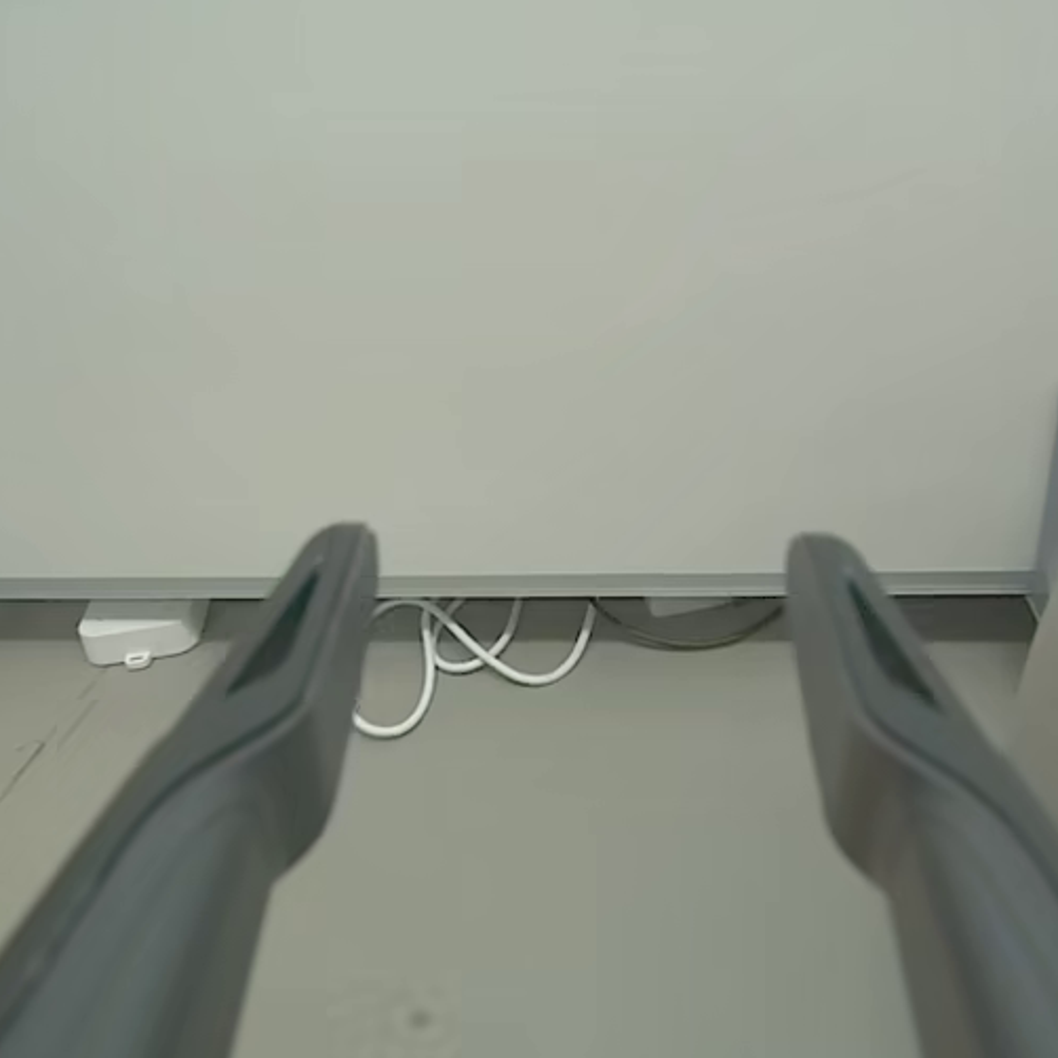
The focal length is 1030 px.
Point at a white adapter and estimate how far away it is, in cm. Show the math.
Location: (133, 627)
Endpoints: (79, 636), (201, 633)
Span in pixels = √((201 − 79)² + (636 − 633)²) = 122 px
Real span ≈ 9.8 cm
Distance from the camera = focal length × real span ÷ span in pixels = 1030 × 9.8 ÷ 122 = 82.7 cm
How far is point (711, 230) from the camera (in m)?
0.614
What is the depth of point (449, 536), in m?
0.761
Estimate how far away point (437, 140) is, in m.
0.602
